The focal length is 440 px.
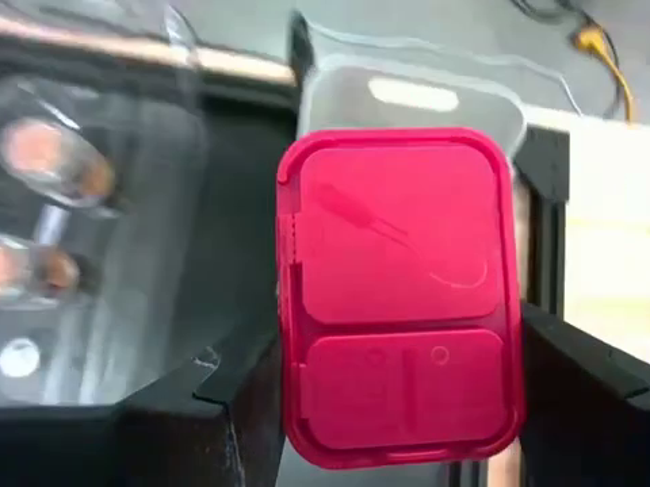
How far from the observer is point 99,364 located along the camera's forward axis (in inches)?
11.90

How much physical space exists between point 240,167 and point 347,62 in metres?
0.12

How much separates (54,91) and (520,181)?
348 millimetres

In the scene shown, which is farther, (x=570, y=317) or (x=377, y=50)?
(x=377, y=50)

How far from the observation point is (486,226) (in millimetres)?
86

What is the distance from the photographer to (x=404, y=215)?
87mm

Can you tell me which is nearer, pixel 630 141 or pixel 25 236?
pixel 25 236

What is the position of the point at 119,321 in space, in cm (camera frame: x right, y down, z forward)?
(-13.8, 5.3, 30.8)

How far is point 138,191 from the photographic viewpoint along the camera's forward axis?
1.063ft

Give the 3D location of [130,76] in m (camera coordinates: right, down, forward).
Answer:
(-0.137, -0.119, 0.322)

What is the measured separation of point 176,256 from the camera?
319 millimetres

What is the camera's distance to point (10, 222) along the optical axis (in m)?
0.31

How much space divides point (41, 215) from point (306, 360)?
0.985ft

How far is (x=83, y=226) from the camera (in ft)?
1.04

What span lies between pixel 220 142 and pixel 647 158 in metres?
0.36

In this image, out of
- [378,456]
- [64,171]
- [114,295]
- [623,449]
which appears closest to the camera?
[623,449]

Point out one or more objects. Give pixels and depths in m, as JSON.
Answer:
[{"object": "red boxy container", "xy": [397, 292], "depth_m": 0.085}]

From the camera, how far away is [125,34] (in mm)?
335
